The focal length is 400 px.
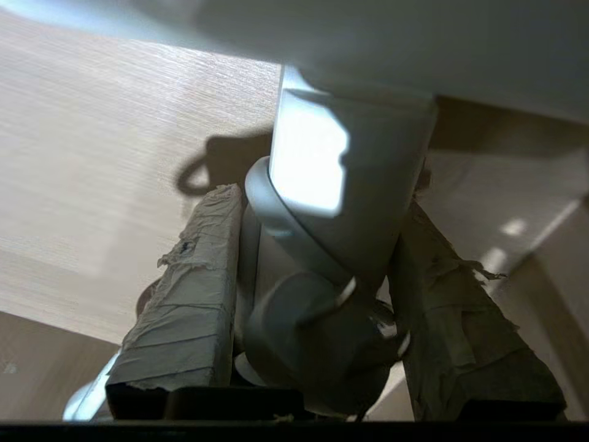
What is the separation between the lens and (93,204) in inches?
6.71

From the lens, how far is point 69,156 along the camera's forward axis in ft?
0.521

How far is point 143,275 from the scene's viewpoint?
0.191 meters

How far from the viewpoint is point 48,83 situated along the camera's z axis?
14.4cm

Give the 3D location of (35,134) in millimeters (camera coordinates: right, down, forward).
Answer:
(-105, -35, 154)

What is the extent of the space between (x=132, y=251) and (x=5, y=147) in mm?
68

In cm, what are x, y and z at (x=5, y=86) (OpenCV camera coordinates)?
(-11.1, -5.2, 14.5)

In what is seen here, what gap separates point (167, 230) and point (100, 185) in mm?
35

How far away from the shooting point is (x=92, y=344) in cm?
21.5

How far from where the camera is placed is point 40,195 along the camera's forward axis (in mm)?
169

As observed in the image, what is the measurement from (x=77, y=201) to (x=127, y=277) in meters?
0.045

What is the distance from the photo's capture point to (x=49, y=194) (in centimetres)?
16.8

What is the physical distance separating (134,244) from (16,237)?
5.8cm

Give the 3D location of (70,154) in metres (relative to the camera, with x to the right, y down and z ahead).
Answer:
(-0.093, -0.028, 0.158)

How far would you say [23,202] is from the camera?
17.1 centimetres

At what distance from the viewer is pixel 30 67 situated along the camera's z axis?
0.142 metres
